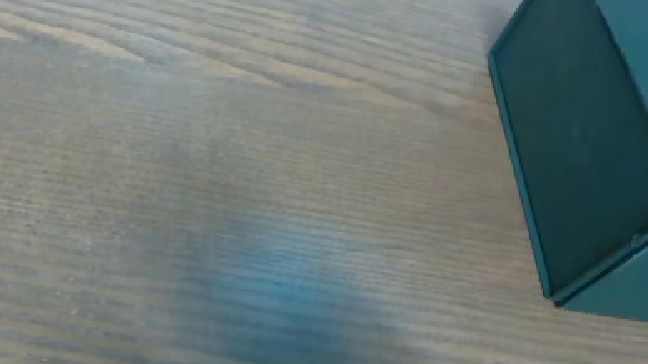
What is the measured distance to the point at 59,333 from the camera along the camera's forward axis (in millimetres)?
187

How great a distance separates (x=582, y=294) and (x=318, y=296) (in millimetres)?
121

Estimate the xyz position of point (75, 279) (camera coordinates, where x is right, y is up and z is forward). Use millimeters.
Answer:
(-97, -38, 201)

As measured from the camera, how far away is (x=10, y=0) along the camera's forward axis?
0.941ft

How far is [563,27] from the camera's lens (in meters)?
0.295

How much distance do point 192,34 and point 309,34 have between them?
0.072m

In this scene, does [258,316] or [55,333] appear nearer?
[55,333]

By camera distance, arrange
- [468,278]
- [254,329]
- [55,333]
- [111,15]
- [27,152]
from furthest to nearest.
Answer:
[111,15], [468,278], [27,152], [254,329], [55,333]

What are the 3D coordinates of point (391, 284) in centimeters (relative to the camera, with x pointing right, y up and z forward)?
(2.9, -4.6, 24.1)

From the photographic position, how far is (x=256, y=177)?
258 millimetres

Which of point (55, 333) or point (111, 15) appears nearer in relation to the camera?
point (55, 333)

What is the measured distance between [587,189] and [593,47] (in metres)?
0.069

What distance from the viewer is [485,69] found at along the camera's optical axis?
366 millimetres

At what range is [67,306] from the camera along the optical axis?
0.194m

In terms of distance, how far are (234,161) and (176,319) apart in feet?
0.284

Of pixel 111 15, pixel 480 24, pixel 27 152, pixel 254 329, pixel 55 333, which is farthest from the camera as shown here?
pixel 480 24

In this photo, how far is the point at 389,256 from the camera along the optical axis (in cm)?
25.1

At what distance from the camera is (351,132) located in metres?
0.294

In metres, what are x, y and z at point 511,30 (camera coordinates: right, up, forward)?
(0.114, 0.092, 0.349)

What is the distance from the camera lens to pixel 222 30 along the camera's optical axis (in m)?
0.319

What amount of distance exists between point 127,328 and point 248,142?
0.111 m

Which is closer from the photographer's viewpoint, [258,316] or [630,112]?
[258,316]

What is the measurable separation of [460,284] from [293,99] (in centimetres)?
13.0
